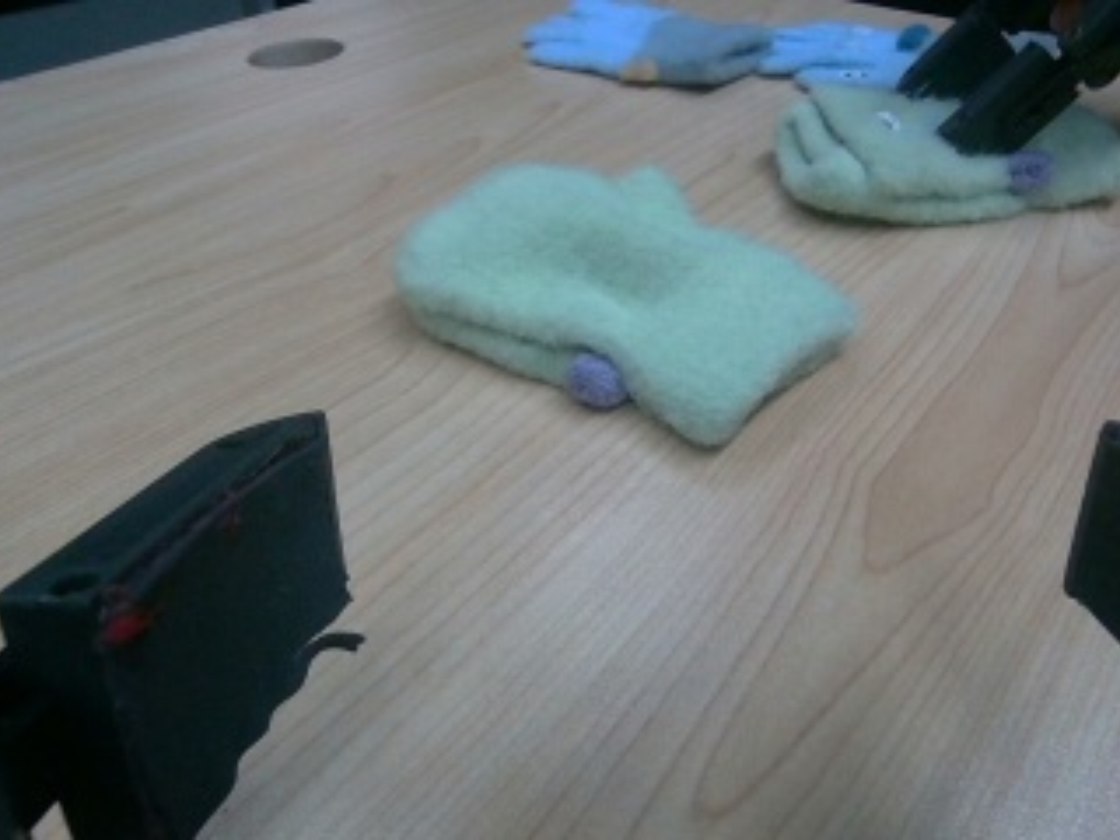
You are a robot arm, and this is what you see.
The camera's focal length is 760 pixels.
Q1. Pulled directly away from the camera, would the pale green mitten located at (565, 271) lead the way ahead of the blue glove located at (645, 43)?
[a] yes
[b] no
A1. b

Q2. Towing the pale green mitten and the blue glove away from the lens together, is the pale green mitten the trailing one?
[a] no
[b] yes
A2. b

